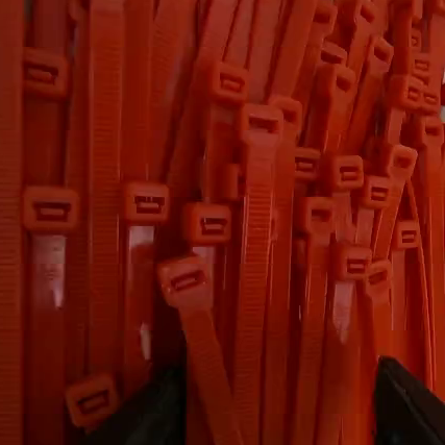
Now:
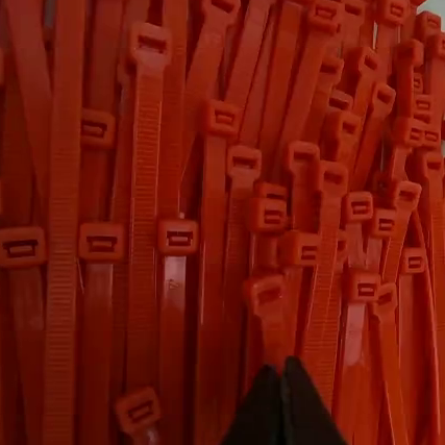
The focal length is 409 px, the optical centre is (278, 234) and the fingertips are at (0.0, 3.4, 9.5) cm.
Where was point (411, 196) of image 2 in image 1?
[406, 162]
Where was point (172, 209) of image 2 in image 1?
[139, 171]
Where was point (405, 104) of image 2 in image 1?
[403, 62]
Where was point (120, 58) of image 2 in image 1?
out of view
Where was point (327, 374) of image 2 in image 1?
[313, 358]
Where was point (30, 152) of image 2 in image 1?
out of view
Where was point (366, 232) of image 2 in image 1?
[356, 202]
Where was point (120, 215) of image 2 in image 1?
[75, 177]
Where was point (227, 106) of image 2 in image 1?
[204, 53]
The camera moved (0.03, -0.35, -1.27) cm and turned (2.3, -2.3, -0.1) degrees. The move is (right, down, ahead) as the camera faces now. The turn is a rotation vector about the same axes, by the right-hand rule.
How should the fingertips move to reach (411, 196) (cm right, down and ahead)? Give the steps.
Match in image 1: (406, 162)
Lens distortion: small
With the camera's turn undone = (406, 162) rotated by (-2.3, 2.3, 0.1) degrees = (424, 178)
Parallax in y = 178 - 196 = -18 px
Pixels from centre = 178 - 234 = -56 px
Depth = (focal length * move down - pixels from centre * move ahead) / parallax = (409 * (-0.35) - (-56) * (-1.27)) / (-18) = (-143.15 - 71.12) / (-18) = -214.27 / (-18) = 11.9 cm
Right of the camera = (x - centre x) * depth / focal length = (411 - 278) * 11.9 / 409 = 3.9 cm
Down from the camera = (y - centre y) * depth / focal length = (196 - 234) * 11.9 / 409 = -1.1 cm
Offset = (right, down, depth) - fingertips = (3.9, -1.1, 11.9) - (0.0, 3.4, 9.5) = (3.9, -4.5, 2.4) cm
If I closed now, would that point be between the fingertips? no
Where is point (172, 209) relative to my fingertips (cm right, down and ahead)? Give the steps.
Match in image 1: (139, 171)
Lens distortion: small
With the camera's turn undone = (139, 171) rotated by (-2.3, 2.3, 0.1) degrees = (158, 188)
Parallax in y = 188 - 209 = -21 px
Pixels from centre = 188 - 234 = -46 px
Depth = (focal length * move down - pixels from centre * move ahead) / parallax = (409 * (-0.35) - (-46) * (-1.27)) / (-21) = (-143.15 - 58.42) / (-21) = -201.57 / (-21) = 9.6 cm
Right of the camera = (x - centre x) * depth / focal length = (172 - 278) * 9.6 / 409 = -2.5 cm
Down from the camera = (y - centre y) * depth / focal length = (209 - 234) * 9.6 / 409 = -0.6 cm
Offset = (right, down, depth) - fingertips = (-2.5, -0.6, 9.6) - (0.0, 3.4, 9.5) = (-2.5, -4.0, 0.1) cm
If I closed now, would that point be between the fingertips? no
